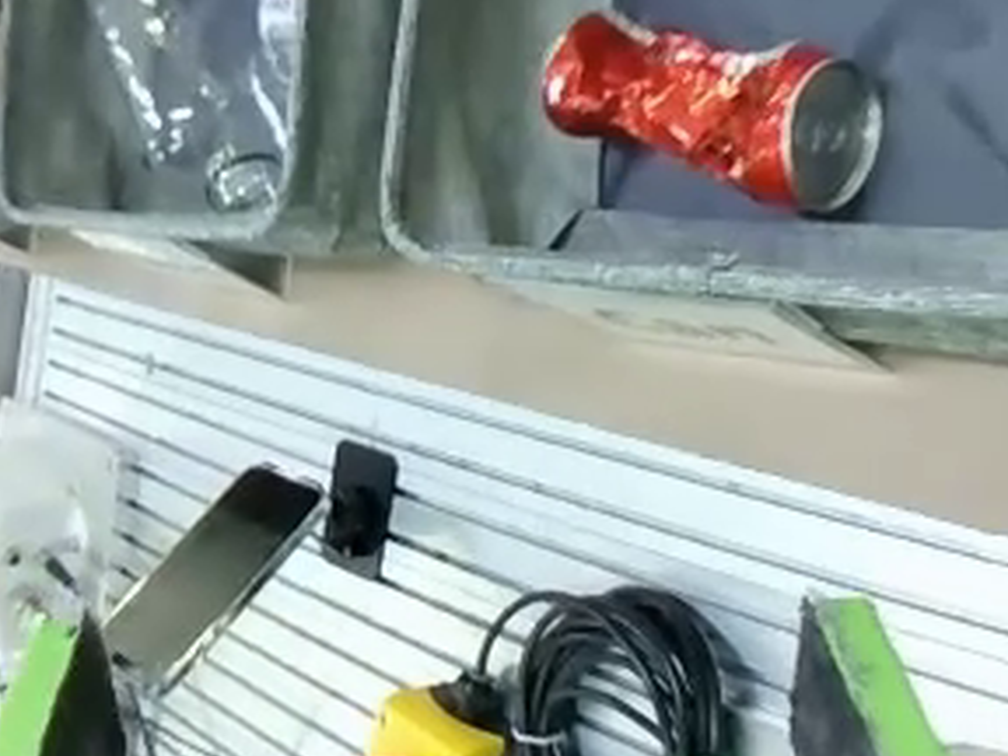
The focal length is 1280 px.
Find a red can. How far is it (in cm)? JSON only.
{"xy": [782, 124], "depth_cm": 39.2}
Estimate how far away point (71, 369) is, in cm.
111.7
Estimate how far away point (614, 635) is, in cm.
62.0
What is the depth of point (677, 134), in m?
0.435
